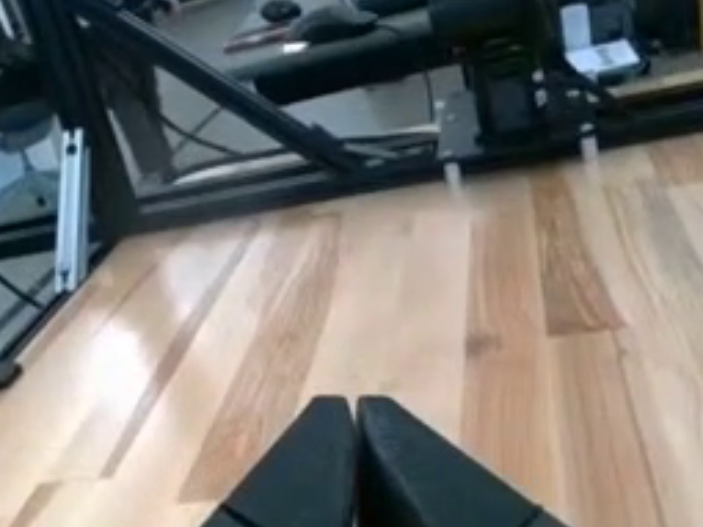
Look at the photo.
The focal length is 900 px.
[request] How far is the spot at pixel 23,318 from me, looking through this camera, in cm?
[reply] 67.1
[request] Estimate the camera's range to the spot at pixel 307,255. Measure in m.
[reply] 0.662
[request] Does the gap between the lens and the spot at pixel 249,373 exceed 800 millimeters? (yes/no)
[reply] no
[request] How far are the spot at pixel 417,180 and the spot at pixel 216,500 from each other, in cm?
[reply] 40.4
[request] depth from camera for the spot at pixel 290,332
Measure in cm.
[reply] 55.1
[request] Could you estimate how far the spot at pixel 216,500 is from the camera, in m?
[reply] 0.409
